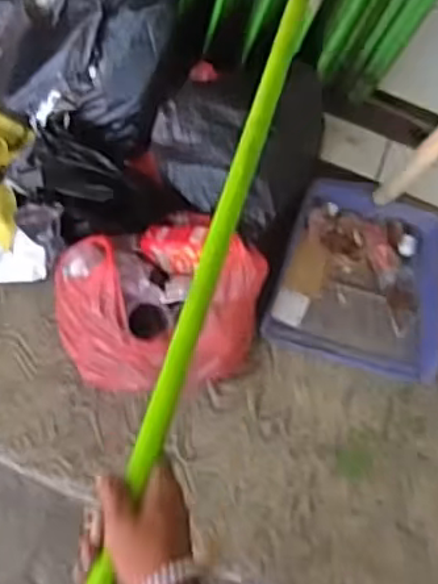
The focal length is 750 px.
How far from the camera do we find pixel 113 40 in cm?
108.4

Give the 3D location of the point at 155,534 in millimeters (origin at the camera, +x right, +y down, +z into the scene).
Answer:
(-47, 166, 558)

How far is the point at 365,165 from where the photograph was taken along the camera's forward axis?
141.1 cm

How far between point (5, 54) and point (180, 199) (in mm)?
362

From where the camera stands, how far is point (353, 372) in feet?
4.55

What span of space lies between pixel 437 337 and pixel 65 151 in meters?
0.72

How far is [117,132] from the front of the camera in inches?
45.73

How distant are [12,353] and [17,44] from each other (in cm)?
53.2

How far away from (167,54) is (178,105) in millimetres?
106

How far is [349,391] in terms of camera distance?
1.38 m

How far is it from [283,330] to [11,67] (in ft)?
2.14

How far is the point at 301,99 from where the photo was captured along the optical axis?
1196 millimetres

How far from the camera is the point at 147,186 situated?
1164 mm

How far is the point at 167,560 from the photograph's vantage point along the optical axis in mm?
551

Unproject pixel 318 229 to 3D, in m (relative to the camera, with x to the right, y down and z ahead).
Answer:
(0.179, -0.119, 1.409)

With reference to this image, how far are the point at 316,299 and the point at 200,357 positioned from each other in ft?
0.98

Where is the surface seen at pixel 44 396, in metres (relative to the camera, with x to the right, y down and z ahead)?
(-0.294, 0.171, 1.269)

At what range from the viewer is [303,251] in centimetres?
140.4
